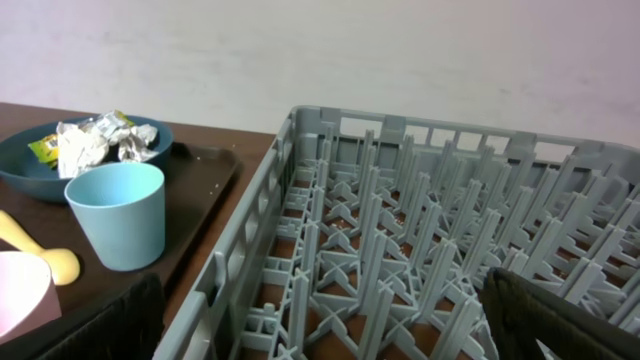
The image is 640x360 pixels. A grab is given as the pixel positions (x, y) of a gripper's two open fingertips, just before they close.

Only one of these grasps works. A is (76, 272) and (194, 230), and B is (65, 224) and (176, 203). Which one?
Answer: B

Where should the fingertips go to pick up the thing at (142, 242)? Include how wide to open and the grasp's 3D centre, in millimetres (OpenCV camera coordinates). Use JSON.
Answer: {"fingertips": [[64, 223], [175, 197]], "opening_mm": 90, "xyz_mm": [-178, 29, 297]}

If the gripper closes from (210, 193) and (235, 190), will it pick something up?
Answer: Yes

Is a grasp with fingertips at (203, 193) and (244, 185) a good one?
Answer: Yes

